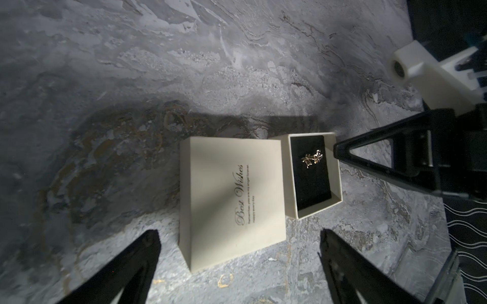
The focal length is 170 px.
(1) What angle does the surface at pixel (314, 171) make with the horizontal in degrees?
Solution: 3°
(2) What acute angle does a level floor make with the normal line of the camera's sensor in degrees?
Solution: 59°
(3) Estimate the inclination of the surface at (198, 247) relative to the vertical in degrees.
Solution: 89°
